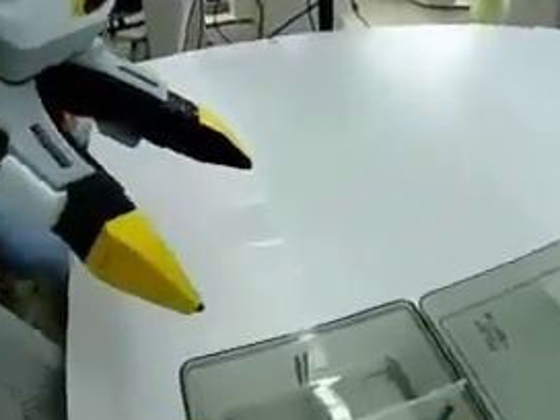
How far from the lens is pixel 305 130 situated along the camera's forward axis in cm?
44.4

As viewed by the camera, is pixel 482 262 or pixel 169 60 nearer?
pixel 482 262

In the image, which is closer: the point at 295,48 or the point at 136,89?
the point at 136,89

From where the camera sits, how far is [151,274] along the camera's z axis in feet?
0.502

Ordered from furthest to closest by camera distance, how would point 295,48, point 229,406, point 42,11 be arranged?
point 295,48 > point 229,406 > point 42,11

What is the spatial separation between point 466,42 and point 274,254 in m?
0.645

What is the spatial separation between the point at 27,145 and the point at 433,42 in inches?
28.51

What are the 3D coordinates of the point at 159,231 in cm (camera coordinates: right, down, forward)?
(-9.4, 1.6, 33.2)

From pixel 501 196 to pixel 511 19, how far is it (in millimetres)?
3999

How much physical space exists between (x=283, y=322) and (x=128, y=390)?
0.101 meters

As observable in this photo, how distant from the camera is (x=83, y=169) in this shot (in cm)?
15.8

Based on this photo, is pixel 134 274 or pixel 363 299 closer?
pixel 134 274

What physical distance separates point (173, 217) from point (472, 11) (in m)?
4.443

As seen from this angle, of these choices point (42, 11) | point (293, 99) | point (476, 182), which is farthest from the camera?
point (293, 99)

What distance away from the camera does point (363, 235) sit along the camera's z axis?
313 millimetres

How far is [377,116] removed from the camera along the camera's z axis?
1.532ft

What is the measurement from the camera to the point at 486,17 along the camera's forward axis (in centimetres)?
356.7

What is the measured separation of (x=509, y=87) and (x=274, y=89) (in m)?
0.330

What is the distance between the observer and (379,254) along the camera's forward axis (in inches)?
11.63

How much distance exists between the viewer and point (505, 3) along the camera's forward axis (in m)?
3.297

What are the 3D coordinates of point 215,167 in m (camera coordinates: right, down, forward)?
(-0.060, -0.039, 0.399)

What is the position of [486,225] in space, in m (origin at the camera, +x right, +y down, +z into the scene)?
(0.161, 0.010, 0.313)

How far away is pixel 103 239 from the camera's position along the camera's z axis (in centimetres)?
14.7
